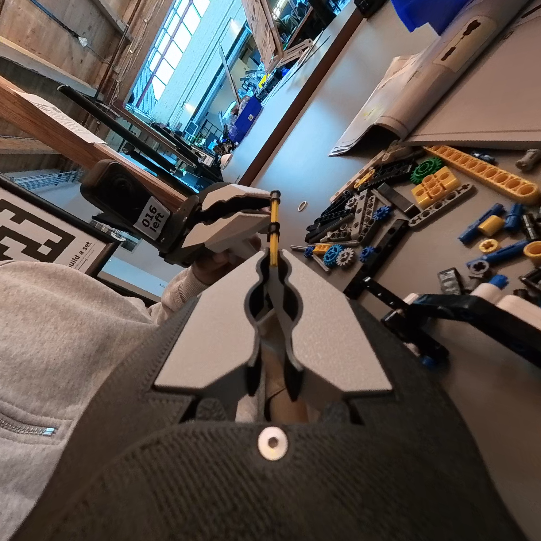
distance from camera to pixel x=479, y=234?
130 mm
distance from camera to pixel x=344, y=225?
225 mm
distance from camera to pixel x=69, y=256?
613 mm
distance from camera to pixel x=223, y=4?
4757 mm
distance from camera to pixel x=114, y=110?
5045 mm
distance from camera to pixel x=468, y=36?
183 mm
